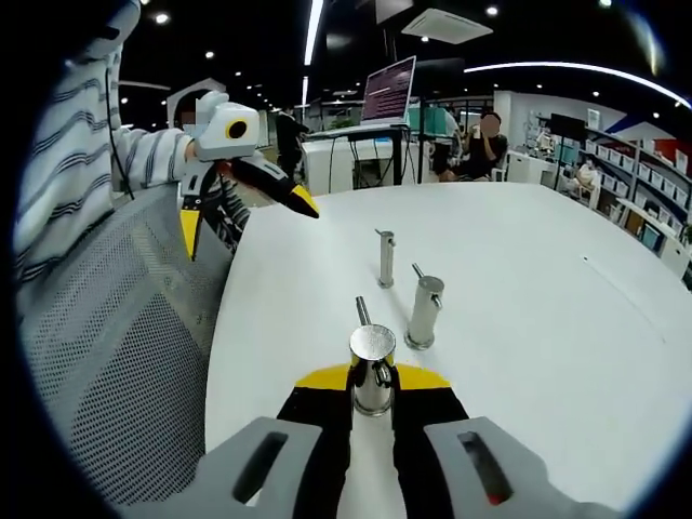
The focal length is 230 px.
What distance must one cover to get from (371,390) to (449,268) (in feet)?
0.70

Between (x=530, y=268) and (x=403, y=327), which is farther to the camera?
(x=530, y=268)

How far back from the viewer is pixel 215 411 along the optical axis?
0.13 metres

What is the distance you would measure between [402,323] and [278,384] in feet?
0.41

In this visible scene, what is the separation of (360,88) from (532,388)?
601.1cm

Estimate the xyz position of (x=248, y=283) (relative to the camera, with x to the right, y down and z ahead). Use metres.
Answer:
(-0.146, 0.025, 0.270)

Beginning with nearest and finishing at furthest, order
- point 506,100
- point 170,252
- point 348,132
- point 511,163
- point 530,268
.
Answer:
point 170,252, point 530,268, point 348,132, point 511,163, point 506,100

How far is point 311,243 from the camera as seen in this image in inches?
13.69

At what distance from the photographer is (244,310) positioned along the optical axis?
0.748 feet

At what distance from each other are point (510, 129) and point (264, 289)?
6271 millimetres

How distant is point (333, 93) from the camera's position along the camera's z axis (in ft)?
14.08

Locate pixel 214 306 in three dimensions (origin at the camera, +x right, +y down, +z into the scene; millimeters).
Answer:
(-196, 56, 258)

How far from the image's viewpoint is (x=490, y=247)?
1.043ft

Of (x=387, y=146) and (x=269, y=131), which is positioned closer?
(x=387, y=146)

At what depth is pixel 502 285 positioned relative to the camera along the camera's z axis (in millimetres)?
242

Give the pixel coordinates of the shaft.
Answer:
(373, 373)

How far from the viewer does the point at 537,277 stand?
248 mm

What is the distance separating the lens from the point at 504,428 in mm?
109
